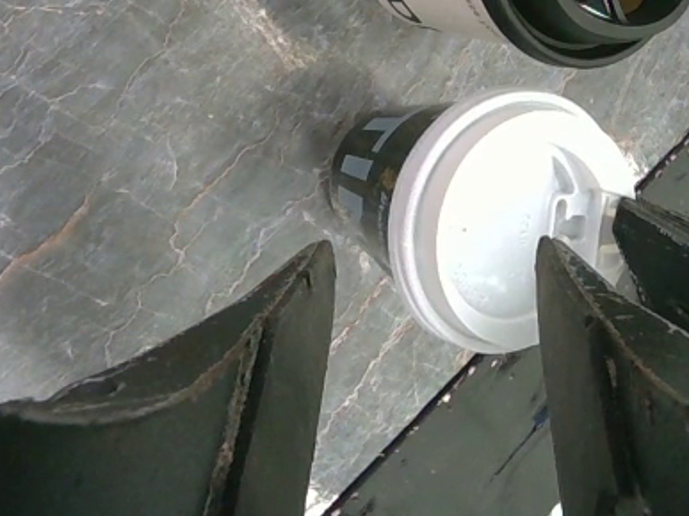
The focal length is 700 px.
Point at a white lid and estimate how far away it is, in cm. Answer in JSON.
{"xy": [515, 168], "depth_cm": 22.0}
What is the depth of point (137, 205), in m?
0.266
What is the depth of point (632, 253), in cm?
23.1
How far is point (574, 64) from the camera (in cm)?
22.2
